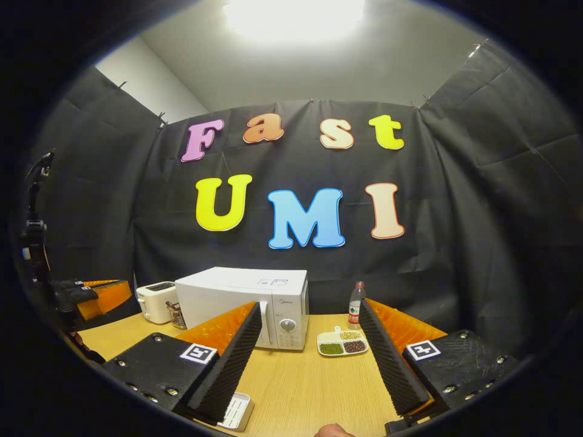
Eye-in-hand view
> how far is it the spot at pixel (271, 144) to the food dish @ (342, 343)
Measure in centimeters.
roughly 104.2 centimeters
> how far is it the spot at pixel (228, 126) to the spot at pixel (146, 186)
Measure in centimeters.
roughly 67.3 centimeters
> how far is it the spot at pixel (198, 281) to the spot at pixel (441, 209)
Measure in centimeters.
roughly 109.4 centimeters
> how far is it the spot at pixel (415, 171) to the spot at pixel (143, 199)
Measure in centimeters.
roughly 159.9 centimeters
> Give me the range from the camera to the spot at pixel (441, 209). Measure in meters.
roughly 0.747 meters
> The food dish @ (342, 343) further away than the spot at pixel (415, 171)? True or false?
false
